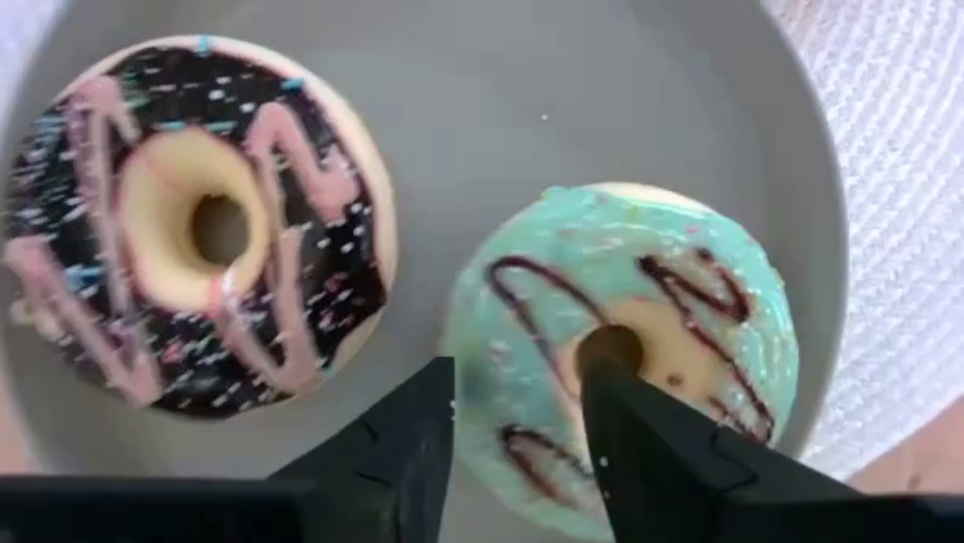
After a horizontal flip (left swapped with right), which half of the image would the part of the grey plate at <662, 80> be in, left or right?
left

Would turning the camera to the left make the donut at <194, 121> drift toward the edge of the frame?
no

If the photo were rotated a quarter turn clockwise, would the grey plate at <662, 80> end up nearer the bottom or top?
bottom

